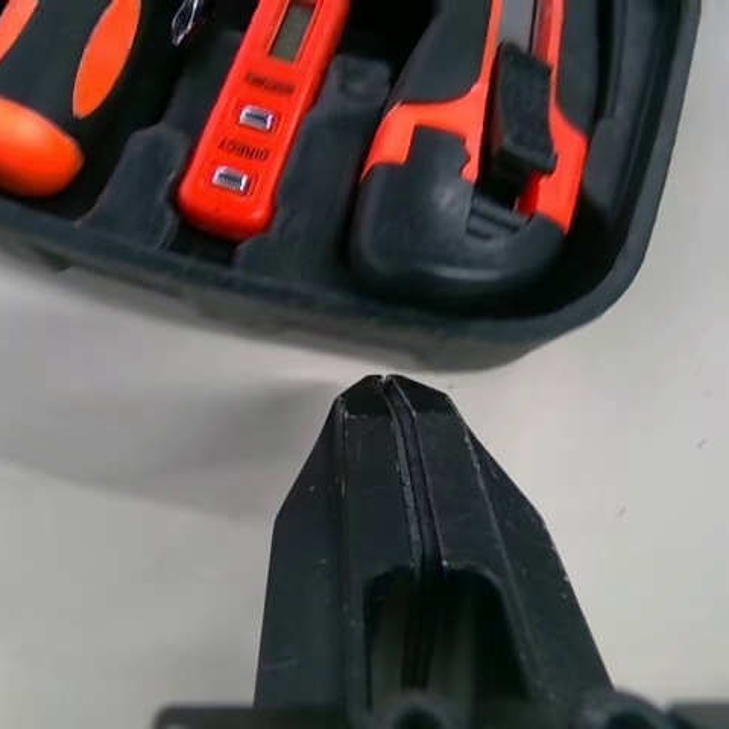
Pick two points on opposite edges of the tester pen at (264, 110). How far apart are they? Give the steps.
Real span ≈ 1.7 cm
Opposite edges: (220, 94), (298, 124)
Apparent span = sqrt((298 - 220)^2 + (124 - 94)^2) = 84 px
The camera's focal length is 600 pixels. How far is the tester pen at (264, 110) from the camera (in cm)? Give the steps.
Depth = focal length * real span / apparent span = 600 * 1.7 / 84 = 12.1 cm
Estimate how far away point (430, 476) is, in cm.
6.8
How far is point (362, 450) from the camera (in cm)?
7.3
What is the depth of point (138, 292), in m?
0.12
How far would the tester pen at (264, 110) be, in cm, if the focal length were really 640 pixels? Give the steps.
Depth = focal length * real span / apparent span = 640 * 1.7 / 84 = 13.0 cm
